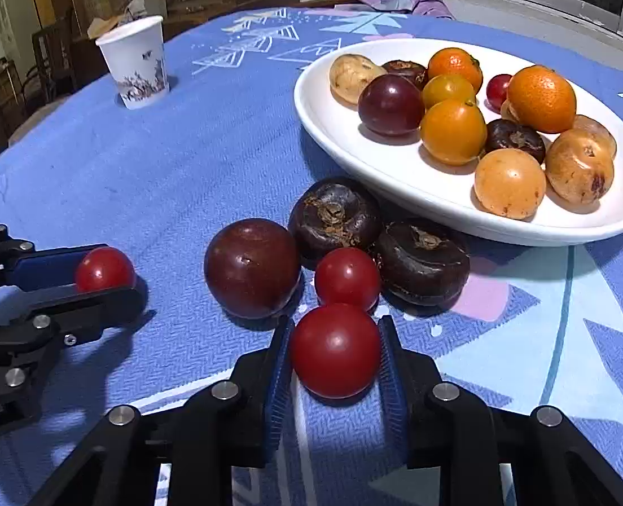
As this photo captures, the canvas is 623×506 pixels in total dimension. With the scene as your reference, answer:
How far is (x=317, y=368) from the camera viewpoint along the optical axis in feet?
0.347

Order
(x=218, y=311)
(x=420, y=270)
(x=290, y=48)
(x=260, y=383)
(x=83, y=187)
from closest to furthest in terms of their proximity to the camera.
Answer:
(x=260, y=383)
(x=420, y=270)
(x=218, y=311)
(x=83, y=187)
(x=290, y=48)

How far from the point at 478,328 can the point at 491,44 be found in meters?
0.411

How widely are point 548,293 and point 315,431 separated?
0.122 meters

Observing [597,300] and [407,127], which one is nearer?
[597,300]

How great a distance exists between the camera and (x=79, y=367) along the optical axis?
0.436 feet

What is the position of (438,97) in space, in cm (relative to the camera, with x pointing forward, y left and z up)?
(19.4, -7.9, 9.8)

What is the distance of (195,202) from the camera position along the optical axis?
0.196 meters

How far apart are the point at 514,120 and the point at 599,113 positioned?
10.1 cm

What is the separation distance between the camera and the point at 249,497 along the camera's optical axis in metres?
0.099

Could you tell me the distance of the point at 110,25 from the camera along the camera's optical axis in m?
1.074

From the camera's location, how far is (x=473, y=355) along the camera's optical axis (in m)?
0.126

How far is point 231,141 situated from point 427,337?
0.607 ft

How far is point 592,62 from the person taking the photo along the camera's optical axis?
338 millimetres

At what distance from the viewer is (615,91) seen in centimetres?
28.2

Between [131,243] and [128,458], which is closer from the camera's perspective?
[128,458]

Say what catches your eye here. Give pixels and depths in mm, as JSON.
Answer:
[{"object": "dark plum", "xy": [251, 268], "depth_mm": 123}, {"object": "small red tomato", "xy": [347, 280], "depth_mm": 128}, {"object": "white oval plate", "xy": [532, 226], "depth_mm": 114}]

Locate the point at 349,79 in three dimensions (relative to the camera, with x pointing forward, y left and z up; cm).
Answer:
(21.4, -2.4, 11.7)
